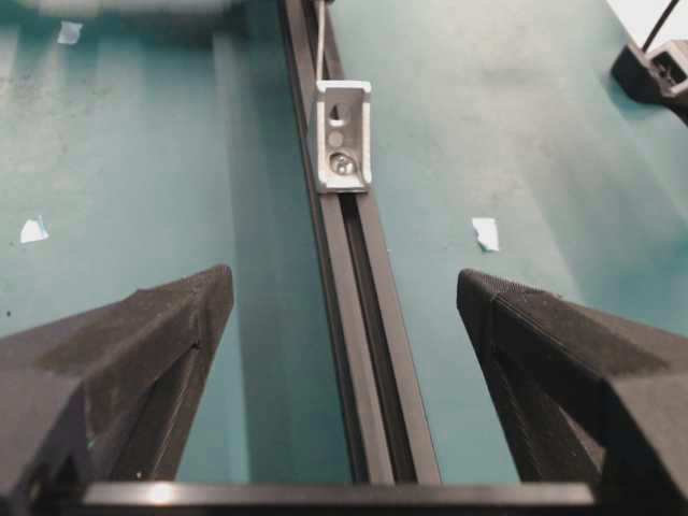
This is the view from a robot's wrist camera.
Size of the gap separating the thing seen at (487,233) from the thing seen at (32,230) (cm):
16.9 cm
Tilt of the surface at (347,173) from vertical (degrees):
84°
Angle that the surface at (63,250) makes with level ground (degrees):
0°
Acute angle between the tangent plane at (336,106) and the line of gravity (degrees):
1°
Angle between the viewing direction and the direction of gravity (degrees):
40°
